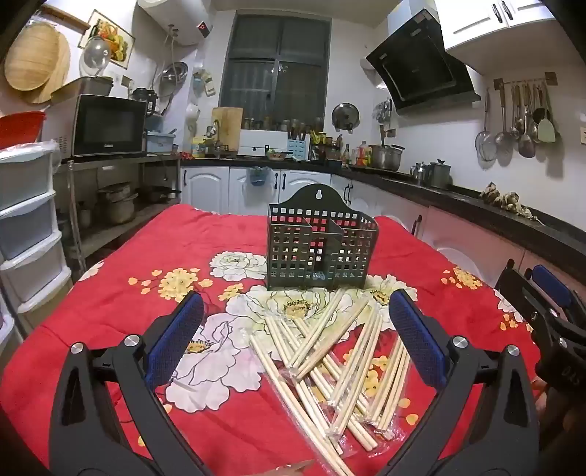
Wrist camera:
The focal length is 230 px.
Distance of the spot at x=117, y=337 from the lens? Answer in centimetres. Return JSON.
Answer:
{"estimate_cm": 18.5}
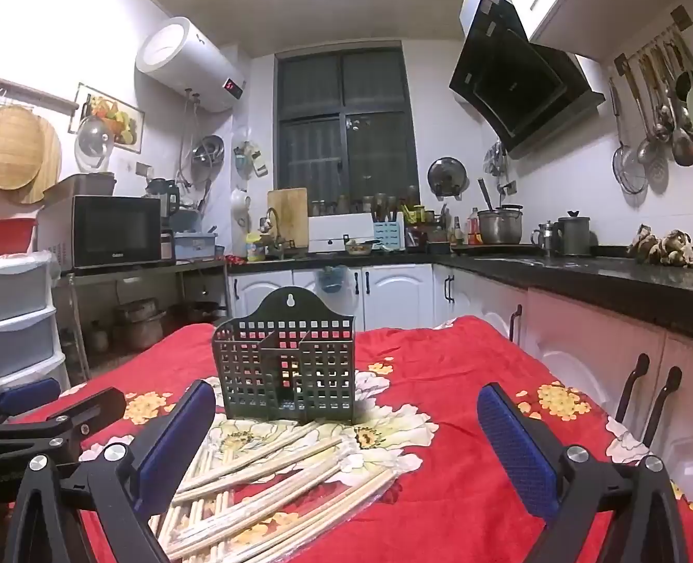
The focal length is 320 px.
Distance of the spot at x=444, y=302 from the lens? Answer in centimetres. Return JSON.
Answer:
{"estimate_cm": 152.0}
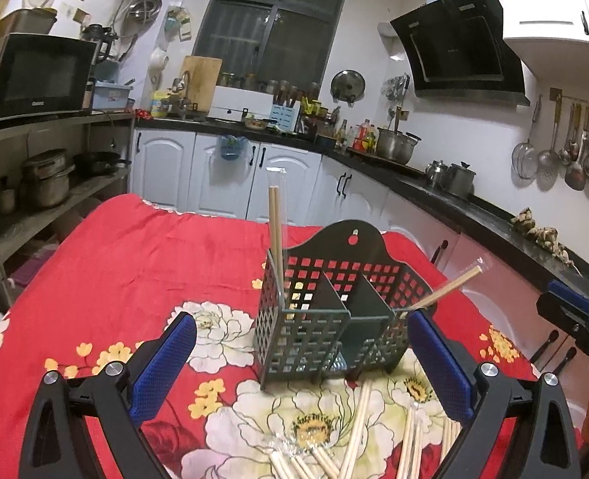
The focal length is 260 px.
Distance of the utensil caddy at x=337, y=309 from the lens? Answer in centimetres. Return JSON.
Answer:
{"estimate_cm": 20.9}
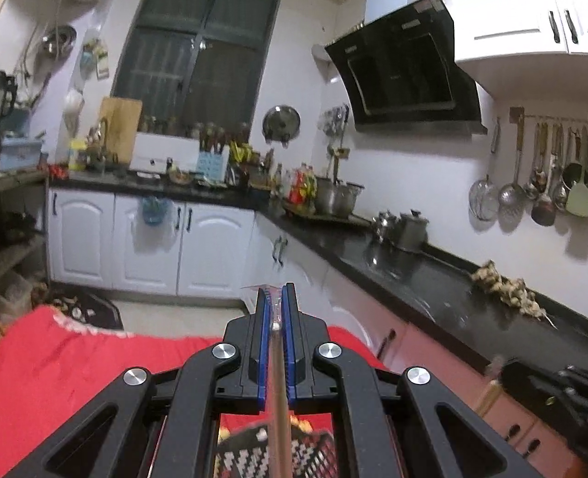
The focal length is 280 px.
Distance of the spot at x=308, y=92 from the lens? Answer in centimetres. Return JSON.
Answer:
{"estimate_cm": 209.7}
